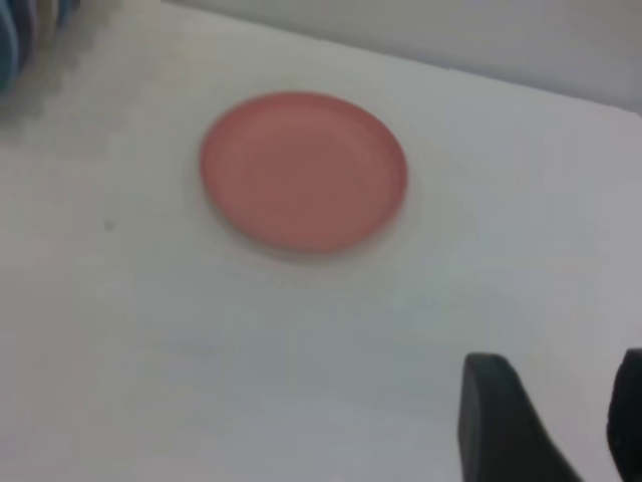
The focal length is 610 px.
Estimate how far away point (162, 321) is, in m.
0.503
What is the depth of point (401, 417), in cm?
47.0
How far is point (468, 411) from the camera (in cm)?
11.8
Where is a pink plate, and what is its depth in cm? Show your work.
Position in the image: (304, 170)
Opposite edges: (202, 159), (406, 184)
Size in the image = sqrt((406 - 202)**2 + (184 - 159)**2) = 206 px
True size ~ 20.2 cm
Distance from the camera = focal length * true size / size in the image = 610 * 20.2 / 206 = 59.8 cm
